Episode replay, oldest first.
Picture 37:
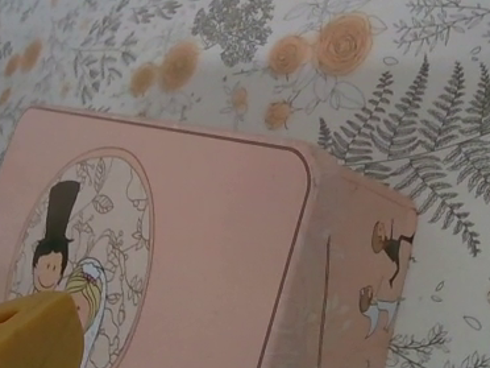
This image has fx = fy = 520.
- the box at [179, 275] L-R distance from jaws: Left: 51 mm.
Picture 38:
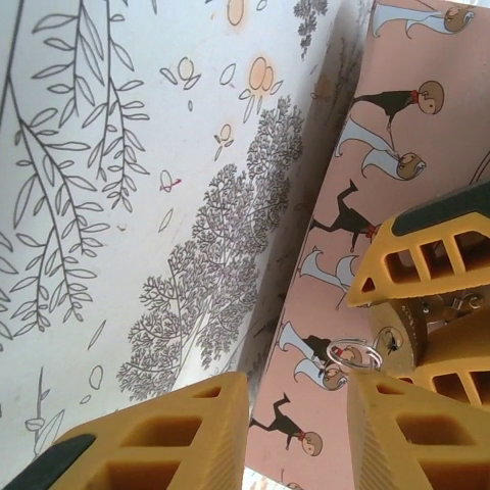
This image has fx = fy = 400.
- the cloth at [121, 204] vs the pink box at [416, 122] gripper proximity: The cloth.
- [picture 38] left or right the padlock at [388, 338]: Right.
